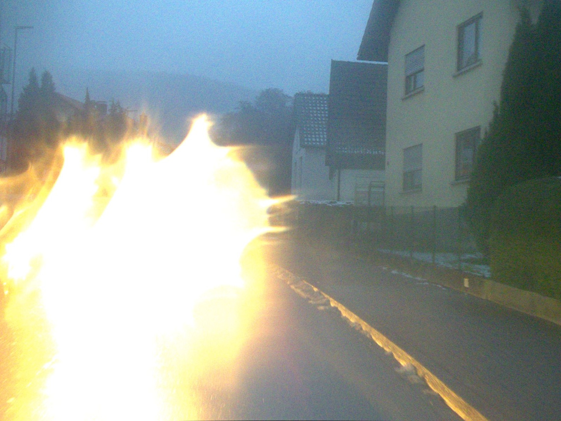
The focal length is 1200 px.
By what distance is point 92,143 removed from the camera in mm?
73312

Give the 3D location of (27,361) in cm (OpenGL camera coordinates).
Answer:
(-231, -137, -1098)

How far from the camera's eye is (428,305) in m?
16.5

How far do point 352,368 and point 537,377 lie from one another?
1688mm

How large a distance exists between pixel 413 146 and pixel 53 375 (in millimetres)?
26624

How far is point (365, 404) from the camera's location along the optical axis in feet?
29.9

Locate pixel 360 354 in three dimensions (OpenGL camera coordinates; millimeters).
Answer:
(781, -1400, -11775)

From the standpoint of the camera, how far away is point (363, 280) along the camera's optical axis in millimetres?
21381

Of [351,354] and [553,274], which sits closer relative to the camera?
[351,354]

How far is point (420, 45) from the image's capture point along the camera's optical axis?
35.4m

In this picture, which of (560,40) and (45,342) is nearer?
(45,342)

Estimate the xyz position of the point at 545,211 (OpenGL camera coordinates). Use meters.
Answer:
(3.27, -0.01, -14.84)

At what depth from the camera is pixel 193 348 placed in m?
12.0

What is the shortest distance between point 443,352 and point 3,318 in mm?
5934

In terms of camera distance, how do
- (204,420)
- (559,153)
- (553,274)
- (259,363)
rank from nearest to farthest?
(204,420)
(259,363)
(553,274)
(559,153)

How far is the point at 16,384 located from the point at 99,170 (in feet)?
209

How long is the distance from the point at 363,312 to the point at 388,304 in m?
1.58

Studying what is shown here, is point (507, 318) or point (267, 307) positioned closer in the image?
point (507, 318)

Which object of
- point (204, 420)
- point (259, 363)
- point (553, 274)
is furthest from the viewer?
point (553, 274)

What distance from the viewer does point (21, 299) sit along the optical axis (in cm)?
1657

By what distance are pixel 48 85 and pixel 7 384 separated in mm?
71174

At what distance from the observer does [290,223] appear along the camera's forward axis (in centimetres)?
4919

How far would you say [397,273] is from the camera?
2325cm
